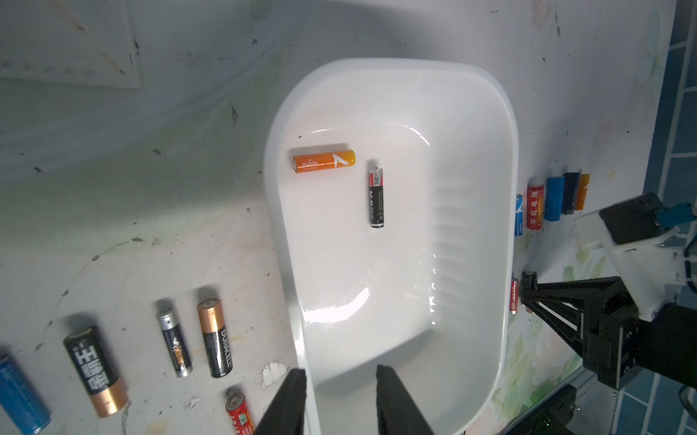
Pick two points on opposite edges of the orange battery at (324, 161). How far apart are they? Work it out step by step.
Real span ≈ 4.3 cm
Endpoints: (294, 165), (355, 158)
Span in the image = sqrt((355 - 294)^2 + (165 - 158)^2) = 61 px
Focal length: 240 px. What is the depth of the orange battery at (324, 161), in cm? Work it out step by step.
Distance from the camera = focal length * real span / span in the image = 240 * 4.3 / 61 = 16.9 cm
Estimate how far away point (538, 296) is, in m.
0.28
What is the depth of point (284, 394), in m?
0.08
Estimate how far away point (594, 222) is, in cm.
20.8
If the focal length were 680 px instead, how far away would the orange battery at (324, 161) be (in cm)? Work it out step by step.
Distance from the camera = focal length * real span / span in the image = 680 * 4.3 / 61 = 47.9 cm
